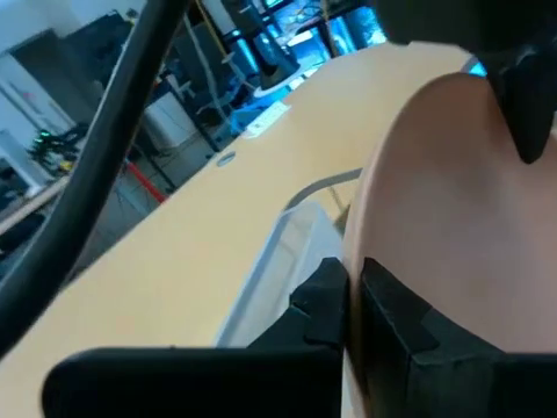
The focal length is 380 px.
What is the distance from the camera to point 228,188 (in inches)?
39.05

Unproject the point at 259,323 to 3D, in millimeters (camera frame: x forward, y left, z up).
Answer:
(315, 16, -96)

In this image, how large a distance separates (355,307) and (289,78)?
2.034 metres

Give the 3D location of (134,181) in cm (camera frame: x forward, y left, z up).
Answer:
(316.9, 118.1, 22.3)

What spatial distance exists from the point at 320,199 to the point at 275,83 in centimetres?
150.4

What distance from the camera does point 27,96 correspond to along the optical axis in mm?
3072

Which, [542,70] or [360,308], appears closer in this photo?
[360,308]

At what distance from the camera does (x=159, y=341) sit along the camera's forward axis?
0.614 metres

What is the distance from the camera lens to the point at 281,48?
203.7 cm

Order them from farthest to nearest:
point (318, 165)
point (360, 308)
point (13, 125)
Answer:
point (13, 125)
point (318, 165)
point (360, 308)

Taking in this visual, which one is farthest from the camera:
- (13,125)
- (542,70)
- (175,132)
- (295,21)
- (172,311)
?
(175,132)

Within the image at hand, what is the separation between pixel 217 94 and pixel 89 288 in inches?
121.02

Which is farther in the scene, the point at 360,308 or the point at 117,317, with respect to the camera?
the point at 117,317

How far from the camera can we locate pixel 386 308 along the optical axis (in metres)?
0.072

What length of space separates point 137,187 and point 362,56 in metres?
2.432

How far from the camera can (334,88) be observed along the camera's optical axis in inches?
45.16

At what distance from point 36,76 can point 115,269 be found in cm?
284.3

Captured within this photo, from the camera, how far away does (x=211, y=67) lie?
3695mm

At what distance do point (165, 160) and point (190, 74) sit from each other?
859 mm

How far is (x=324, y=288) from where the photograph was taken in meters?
0.083

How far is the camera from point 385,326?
0.068 m

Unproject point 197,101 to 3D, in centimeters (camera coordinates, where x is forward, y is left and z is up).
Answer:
(370.8, 77.6, 104.1)
